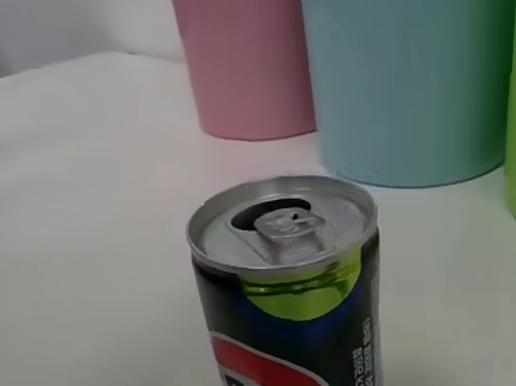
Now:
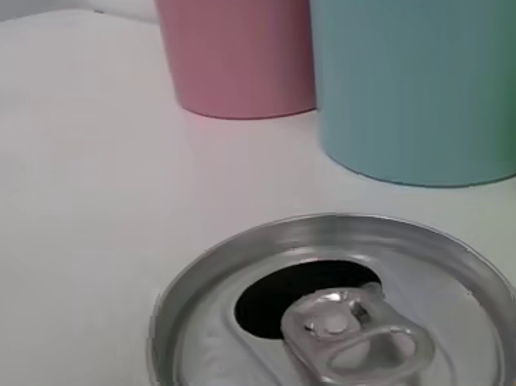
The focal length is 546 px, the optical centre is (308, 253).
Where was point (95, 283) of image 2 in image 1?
[137, 264]
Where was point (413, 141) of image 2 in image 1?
[390, 150]
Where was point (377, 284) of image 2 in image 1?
[308, 206]
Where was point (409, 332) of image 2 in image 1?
[317, 224]
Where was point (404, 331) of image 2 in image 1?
[315, 223]
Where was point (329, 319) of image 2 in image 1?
[278, 219]
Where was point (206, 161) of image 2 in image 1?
[224, 174]
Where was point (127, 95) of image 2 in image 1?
[159, 124]
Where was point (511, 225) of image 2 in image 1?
[468, 214]
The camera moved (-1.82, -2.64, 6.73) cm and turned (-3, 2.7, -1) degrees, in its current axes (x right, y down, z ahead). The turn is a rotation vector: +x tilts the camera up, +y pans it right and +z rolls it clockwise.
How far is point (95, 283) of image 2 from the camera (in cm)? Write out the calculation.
Match in image 1: (137, 264)
Lens distortion: small
Without the rotation = (137, 264) rotated by (3, -2.7, 1) degrees = (108, 232)
Shift in y = 232 - 283 = -51 px
Pixels from centre = 232 - 253 = -21 px
Depth = (focal length * move down - pixels from centre * move ahead) / shift = (546 * (-2.64) - (-21) * 6.73) / (-51) = (-1441.44 - (-141.33)) / (-51) = -1300.11 / (-51) = 25.5 cm
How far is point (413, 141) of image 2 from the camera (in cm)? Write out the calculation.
Match in image 1: (390, 150)
Lens distortion: small
Without the rotation = (390, 150) rotated by (3, -2.7, 1) degrees = (367, 122)
Shift in x = 367 - 413 = -46 px
Pixels from centre = 367 - 308 = 59 px
Depth = (focal length * move right - pixels from centre * move ahead) / shift = (546 * (-1.82) - 59 * 6.73) / (-46) = (-993.72 - 397.07) / (-46) = -1390.79 / (-46) = 30.2 cm
